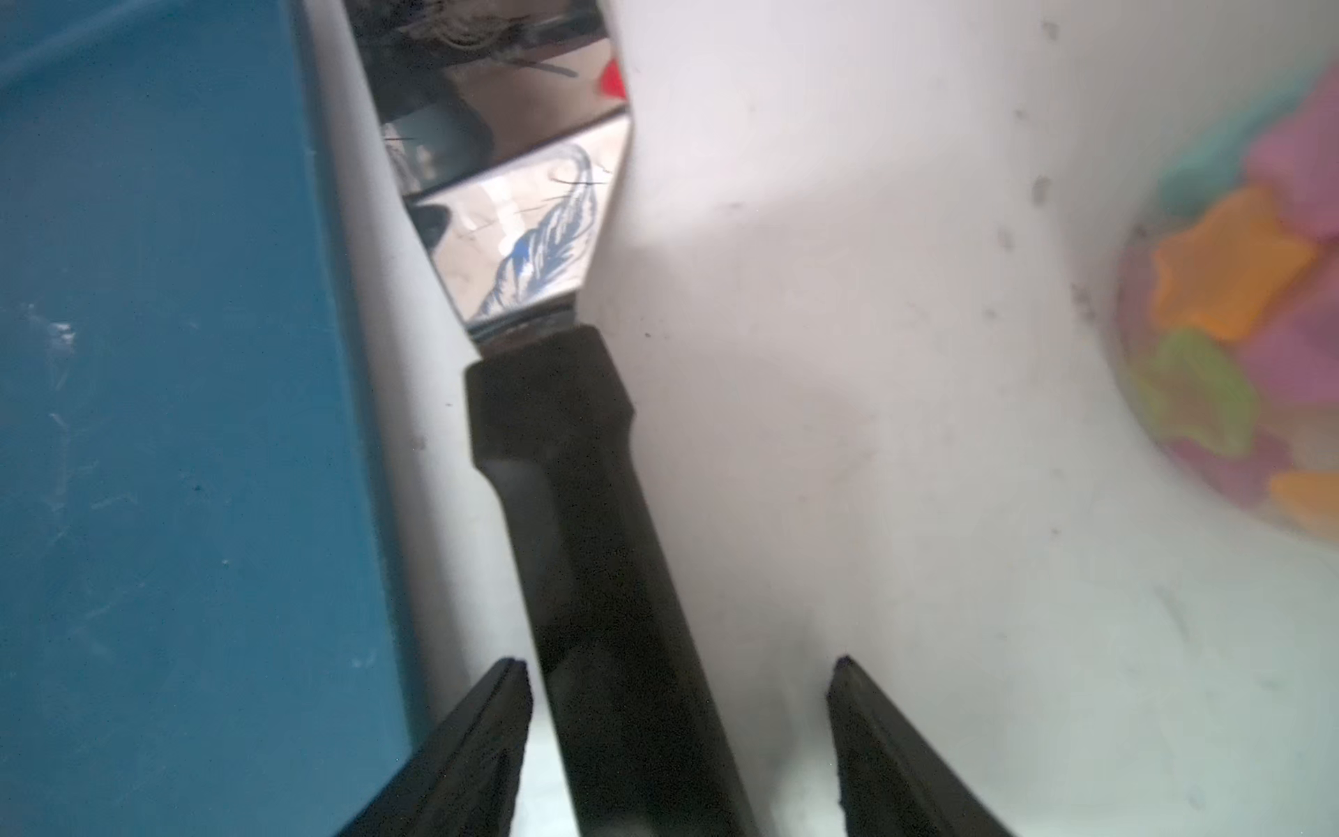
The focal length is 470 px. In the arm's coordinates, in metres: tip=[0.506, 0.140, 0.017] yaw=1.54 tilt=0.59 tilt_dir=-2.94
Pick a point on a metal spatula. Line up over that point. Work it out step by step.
Metal spatula: pixel (495, 77)
Where the gripper would land: (674, 681)
Offset right in the picture ~ -0.042 m
Offset up in the picture ~ 0.125 m
Picture right, in the arm's axes = (cos(yaw), sin(yaw)) = (cos(1.54), sin(1.54)) = (0.031, 1.000)
Picture up, in the arm's axes = (-sin(yaw), cos(yaw)) = (-1.000, 0.031)
Move = offset right * picture right + offset up * picture up = -0.042 * (0.031, 1.000) + 0.125 * (-1.000, 0.031) = (-0.126, -0.038) m
New position = tip + move = (0.506, 0.140) + (-0.126, -0.038) = (0.380, 0.102) m
Length of the move = sqrt((-0.126)**2 + (-0.038)**2) = 0.132 m
Lined up before moving (within 0.02 m)? 0.132 >= 0.02, so no
